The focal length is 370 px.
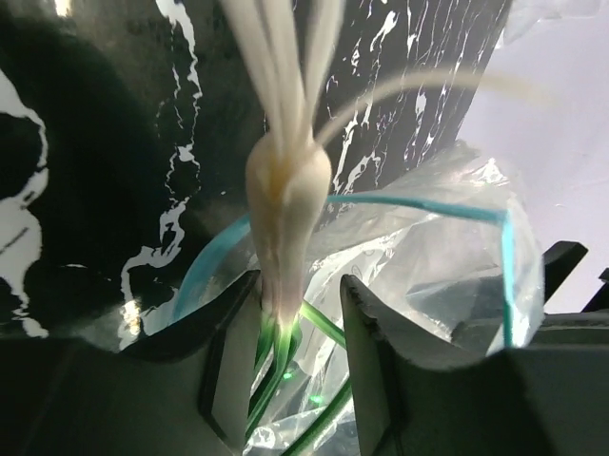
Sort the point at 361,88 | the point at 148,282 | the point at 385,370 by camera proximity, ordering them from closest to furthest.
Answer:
the point at 385,370, the point at 148,282, the point at 361,88

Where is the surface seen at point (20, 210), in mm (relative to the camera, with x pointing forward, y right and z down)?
(73, -57, -4)

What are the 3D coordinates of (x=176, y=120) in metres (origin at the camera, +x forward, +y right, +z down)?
(0.094, -0.033, -0.028)

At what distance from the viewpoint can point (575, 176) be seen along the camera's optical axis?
1.432 feet

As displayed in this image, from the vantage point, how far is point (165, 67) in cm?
8.4

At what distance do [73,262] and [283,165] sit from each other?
0.230 feet

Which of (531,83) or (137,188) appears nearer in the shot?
(137,188)

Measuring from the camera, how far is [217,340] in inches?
3.05

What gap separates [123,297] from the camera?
108 mm

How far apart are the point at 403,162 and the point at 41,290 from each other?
257 millimetres

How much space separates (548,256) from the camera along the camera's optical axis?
0.249 meters

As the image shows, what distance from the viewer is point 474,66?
0.331 meters

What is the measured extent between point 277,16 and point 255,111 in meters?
0.027

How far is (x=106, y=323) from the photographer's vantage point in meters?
0.108

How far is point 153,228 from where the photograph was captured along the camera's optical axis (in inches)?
4.14

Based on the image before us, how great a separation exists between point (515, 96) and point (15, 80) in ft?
1.617

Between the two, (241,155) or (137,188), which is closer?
(137,188)

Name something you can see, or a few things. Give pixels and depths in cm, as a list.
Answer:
- chives (284, 191): 12.8 cm
